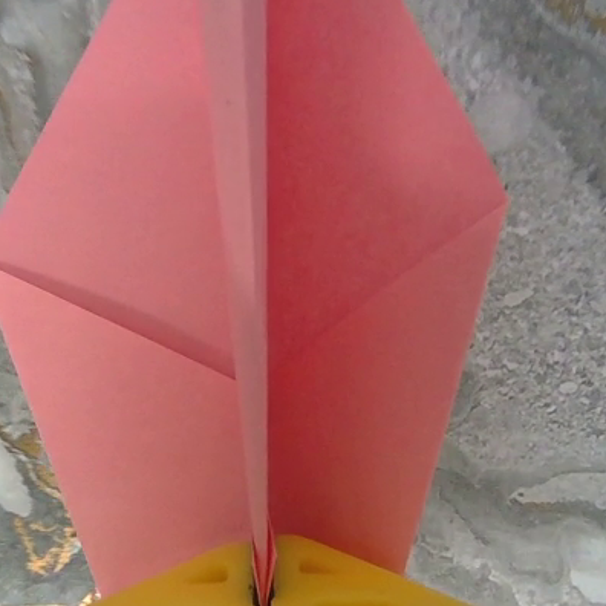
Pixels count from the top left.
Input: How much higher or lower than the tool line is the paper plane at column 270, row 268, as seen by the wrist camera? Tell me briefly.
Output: 1.6 inches up.
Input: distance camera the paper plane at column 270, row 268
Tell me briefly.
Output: Maybe 3.8 inches.
